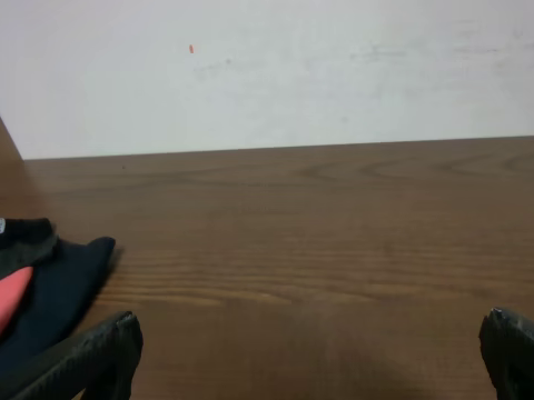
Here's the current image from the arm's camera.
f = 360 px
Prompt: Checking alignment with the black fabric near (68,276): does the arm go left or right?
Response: left

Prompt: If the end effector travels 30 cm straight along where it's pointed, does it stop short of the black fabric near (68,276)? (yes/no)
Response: no

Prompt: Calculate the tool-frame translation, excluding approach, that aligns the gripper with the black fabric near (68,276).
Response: left: 22.3 cm, then down: 13.4 cm

